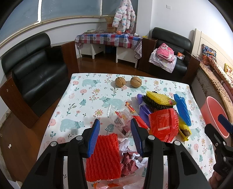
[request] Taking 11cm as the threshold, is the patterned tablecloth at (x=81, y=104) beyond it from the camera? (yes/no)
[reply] Yes
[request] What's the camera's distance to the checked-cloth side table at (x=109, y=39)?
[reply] About 121.7cm
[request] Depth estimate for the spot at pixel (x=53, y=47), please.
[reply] About 67.2cm
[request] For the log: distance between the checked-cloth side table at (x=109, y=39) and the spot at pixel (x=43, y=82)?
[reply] About 115.0cm
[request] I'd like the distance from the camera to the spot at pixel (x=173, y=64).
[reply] About 96.7cm
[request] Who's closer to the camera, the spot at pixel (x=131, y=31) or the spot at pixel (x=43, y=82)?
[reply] The spot at pixel (x=43, y=82)
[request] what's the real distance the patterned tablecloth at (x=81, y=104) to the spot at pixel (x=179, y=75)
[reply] About 133.4cm
